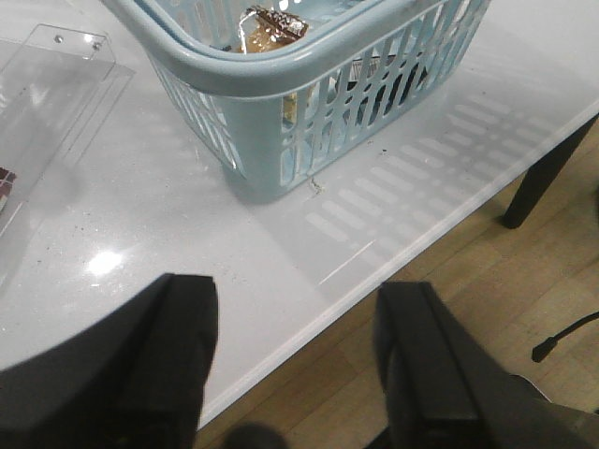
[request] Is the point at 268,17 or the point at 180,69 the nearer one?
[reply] The point at 180,69 is closest.
